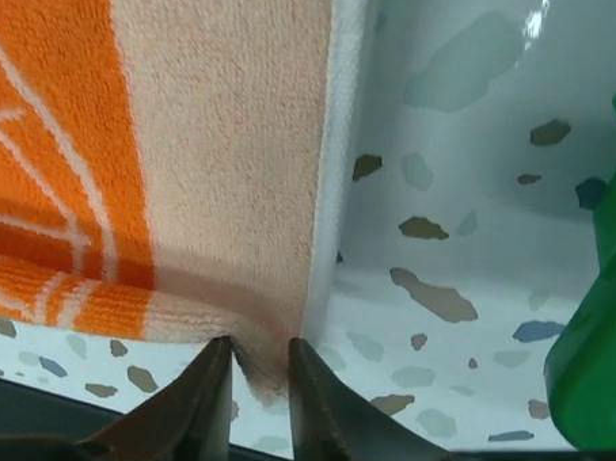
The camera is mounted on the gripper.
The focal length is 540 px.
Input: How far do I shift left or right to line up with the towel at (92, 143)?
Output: Should be 1.7 inches to the left.
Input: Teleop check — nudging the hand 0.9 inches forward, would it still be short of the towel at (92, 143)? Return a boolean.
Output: true
